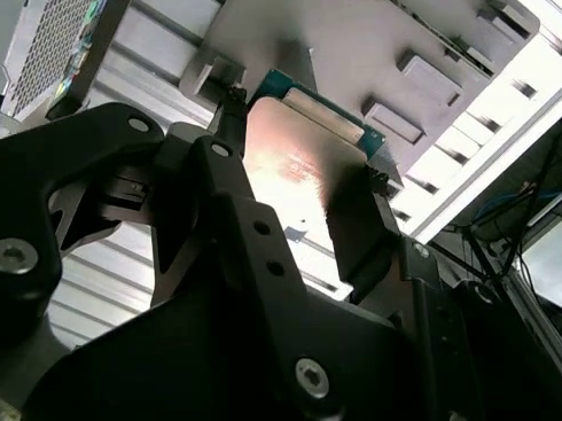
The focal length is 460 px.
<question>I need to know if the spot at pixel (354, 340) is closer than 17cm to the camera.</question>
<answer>yes</answer>
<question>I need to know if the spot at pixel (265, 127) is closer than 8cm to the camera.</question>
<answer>no</answer>
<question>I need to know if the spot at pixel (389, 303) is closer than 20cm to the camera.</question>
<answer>yes</answer>
